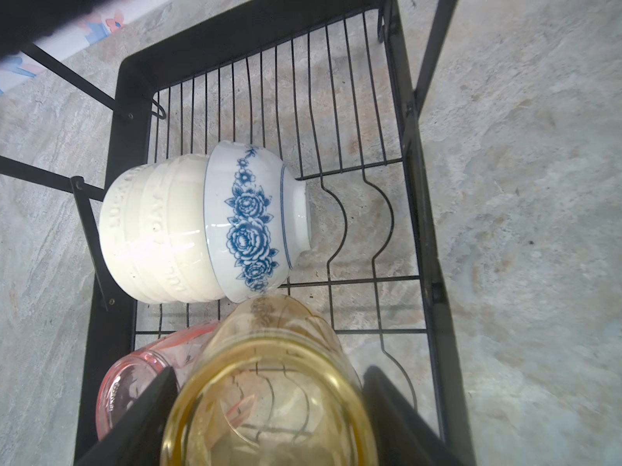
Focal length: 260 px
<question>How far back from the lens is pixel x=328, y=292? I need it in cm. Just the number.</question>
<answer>24.2</answer>
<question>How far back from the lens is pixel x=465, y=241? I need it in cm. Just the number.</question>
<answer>23.0</answer>
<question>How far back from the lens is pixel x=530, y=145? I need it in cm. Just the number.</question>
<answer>23.4</answer>
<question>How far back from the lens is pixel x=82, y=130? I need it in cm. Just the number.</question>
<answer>36.1</answer>
